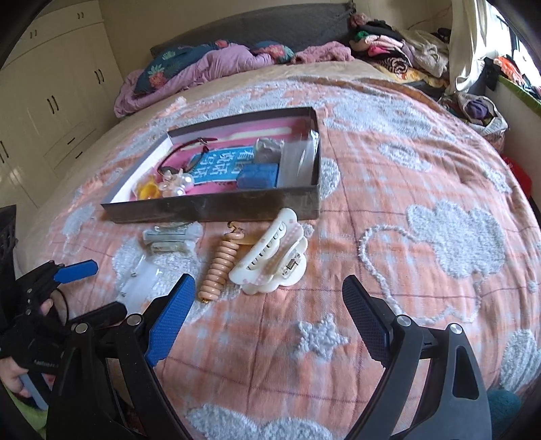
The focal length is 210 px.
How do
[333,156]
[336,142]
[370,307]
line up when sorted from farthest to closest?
[336,142] → [333,156] → [370,307]

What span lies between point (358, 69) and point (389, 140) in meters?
0.85

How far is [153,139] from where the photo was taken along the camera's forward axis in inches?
18.35

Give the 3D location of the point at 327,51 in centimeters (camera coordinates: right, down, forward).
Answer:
(39.8, -116.1, 101.8)

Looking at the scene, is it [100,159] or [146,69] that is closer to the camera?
[100,159]

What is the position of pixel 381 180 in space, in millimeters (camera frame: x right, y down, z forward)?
(125, -46, 202)

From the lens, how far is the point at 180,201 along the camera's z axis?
0.20m

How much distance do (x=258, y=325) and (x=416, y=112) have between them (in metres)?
0.49

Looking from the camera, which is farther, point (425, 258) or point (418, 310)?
point (425, 258)

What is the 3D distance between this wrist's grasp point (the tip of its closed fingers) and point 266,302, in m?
0.04

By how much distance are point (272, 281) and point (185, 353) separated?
9.6 centimetres

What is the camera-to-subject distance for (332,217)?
18.8 centimetres

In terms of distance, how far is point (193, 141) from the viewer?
370mm

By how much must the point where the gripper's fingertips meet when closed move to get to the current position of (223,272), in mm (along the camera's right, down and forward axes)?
(-40, 6, 41)

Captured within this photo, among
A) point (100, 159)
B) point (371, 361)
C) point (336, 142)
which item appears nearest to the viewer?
point (371, 361)

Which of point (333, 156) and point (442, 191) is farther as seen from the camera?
point (333, 156)

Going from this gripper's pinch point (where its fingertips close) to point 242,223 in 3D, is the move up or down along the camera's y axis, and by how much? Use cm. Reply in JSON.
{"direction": "up", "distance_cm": 3.5}

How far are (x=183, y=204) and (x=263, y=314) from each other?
0.13m

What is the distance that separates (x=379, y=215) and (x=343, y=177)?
0.213ft

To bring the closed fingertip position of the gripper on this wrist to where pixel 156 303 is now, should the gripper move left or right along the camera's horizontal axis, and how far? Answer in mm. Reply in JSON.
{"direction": "left", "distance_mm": 55}

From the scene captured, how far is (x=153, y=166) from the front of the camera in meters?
0.34

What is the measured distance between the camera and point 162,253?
20.7 centimetres

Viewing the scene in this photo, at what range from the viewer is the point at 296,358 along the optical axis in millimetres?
119

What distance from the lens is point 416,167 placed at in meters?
0.21

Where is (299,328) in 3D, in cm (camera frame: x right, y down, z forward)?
(2.2, 7.6, 13.3)

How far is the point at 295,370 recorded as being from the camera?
0.11 meters

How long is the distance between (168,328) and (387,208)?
0.20 meters
